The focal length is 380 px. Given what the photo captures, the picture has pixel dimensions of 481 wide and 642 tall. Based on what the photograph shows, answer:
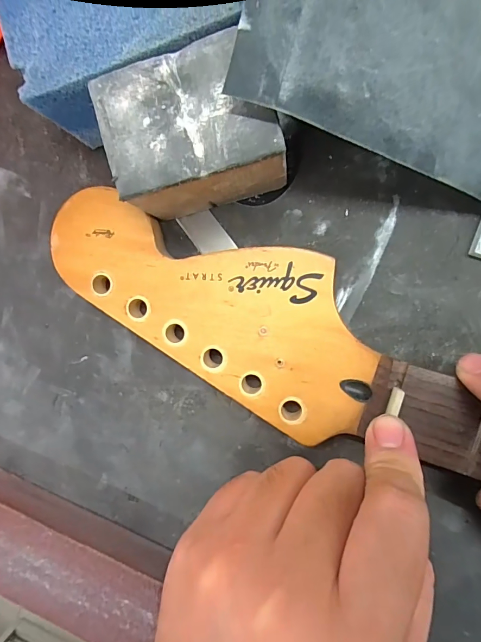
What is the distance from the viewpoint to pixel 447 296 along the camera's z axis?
192 mm

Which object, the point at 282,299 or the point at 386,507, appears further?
the point at 282,299

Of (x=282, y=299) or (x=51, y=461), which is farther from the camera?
(x=51, y=461)

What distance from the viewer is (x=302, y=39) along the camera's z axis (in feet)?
0.45

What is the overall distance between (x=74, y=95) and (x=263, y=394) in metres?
0.16

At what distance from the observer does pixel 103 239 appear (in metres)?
0.20

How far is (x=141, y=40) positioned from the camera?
15.4 cm

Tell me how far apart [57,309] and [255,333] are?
0.12 metres

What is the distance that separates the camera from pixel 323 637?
0.347 feet

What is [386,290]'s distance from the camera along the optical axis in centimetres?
19.7

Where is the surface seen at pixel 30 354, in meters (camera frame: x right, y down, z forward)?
(-0.126, 0.020, 0.230)

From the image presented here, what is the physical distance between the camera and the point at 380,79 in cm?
14.7

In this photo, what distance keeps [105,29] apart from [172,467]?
0.700ft

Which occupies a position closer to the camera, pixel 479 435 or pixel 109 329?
pixel 479 435

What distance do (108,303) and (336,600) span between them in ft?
0.53

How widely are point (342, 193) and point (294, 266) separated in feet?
0.16

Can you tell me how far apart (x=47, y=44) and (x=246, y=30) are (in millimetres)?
86

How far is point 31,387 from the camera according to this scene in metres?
0.23

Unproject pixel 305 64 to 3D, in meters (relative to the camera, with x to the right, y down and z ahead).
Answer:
(0.024, -0.093, 0.138)

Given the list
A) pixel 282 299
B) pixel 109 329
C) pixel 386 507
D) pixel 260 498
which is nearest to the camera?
pixel 386 507

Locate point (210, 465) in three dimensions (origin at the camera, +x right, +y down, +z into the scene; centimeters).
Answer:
(-1.7, 8.2, 21.7)

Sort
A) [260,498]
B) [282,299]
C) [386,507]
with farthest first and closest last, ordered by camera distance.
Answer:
[282,299] > [260,498] > [386,507]

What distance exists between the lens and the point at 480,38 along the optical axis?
6.10 inches
